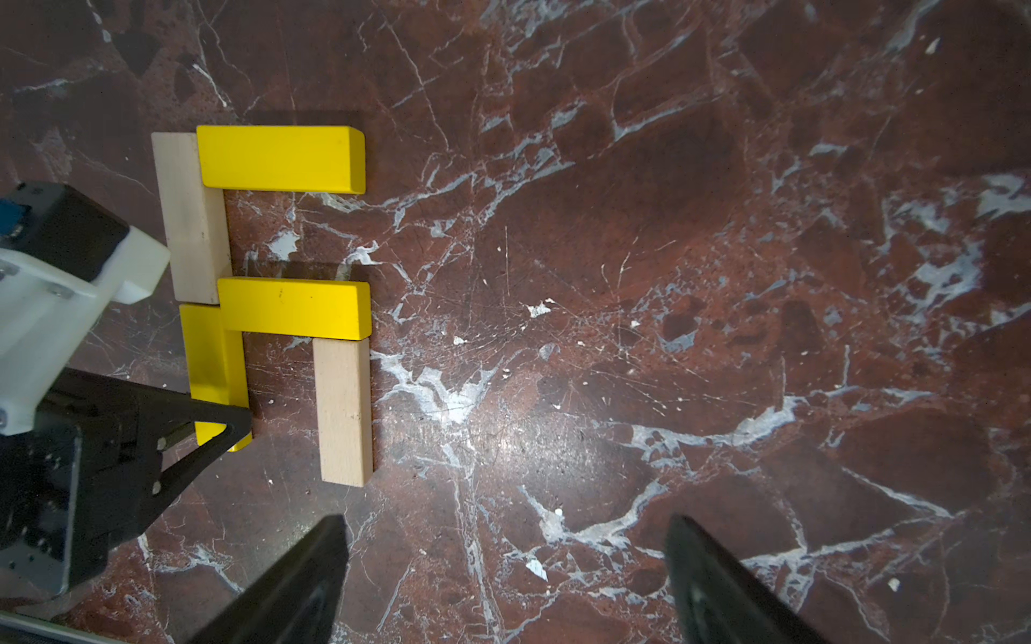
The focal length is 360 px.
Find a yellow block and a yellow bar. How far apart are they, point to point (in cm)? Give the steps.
Yellow block: at (252, 157), depth: about 19.5 cm
Yellow bar: at (291, 307), depth: about 21.0 cm
Difference across the image: about 7.6 cm
Depth difference = 21.0 - 19.5 = 1.5 cm
Total distance = sqrt(difference across the image^2 + depth difference^2) = sqrt(7.6^2 + 1.5^2) = 7.7 cm
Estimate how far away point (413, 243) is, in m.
0.206
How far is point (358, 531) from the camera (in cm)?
25.5
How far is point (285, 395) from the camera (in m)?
0.242
